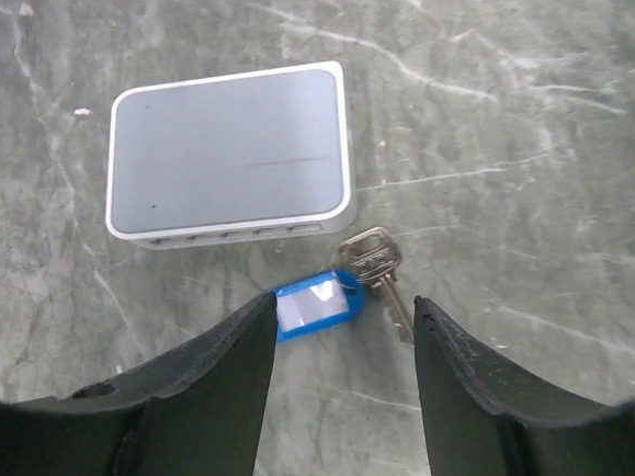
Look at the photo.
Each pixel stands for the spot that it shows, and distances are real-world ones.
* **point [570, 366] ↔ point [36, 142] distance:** 269 mm
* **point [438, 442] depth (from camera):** 94 mm
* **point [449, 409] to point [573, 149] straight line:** 158 mm
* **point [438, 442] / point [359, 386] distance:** 99 mm
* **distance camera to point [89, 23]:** 261 mm
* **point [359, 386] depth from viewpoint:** 191 mm
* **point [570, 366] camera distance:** 177 mm
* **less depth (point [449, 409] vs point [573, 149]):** point [449, 409]
